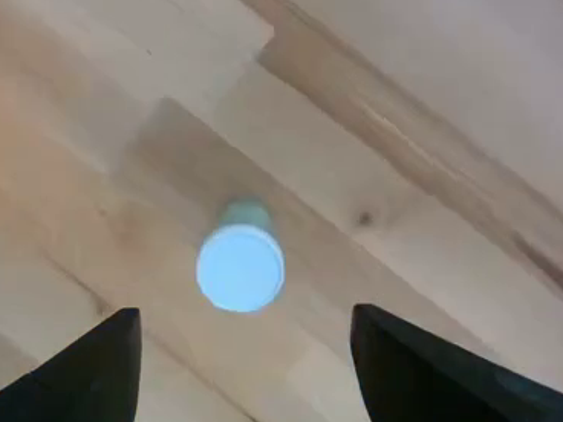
> What depth would a depth sensor at the camera report for the round white cap at (240, 256) (cm)?
That's 15.1 cm.
